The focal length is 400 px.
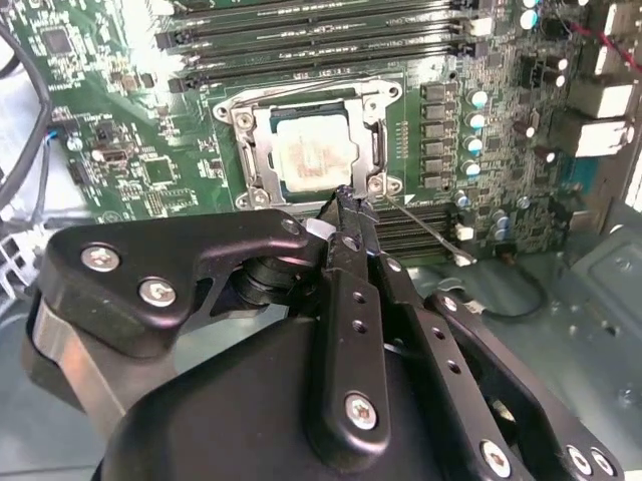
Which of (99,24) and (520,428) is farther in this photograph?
(99,24)

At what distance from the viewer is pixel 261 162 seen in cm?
22.7

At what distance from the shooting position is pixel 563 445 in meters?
0.08

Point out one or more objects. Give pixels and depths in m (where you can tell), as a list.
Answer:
- cpu cover (259,151): 0.224 m
- thin wire lever (435,234)

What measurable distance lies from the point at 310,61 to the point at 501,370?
0.17 metres

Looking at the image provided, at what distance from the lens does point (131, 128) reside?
22.2cm

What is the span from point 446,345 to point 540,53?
188 millimetres

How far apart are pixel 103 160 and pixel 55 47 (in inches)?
2.39

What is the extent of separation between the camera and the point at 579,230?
0.778 feet

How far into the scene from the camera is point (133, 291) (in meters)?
0.07

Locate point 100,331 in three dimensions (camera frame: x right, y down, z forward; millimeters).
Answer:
(-36, 15, 66)

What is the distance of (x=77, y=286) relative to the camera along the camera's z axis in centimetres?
6.4

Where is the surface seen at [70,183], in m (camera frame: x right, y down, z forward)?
(-0.159, -0.035, 0.252)

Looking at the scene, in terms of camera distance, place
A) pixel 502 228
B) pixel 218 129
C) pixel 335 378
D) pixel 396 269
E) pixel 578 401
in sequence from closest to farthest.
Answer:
pixel 335 378 → pixel 396 269 → pixel 578 401 → pixel 218 129 → pixel 502 228

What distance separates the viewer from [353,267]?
11.1 cm

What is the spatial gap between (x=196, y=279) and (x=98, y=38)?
0.18 meters

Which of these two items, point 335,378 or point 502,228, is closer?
point 335,378

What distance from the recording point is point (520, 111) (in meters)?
0.22
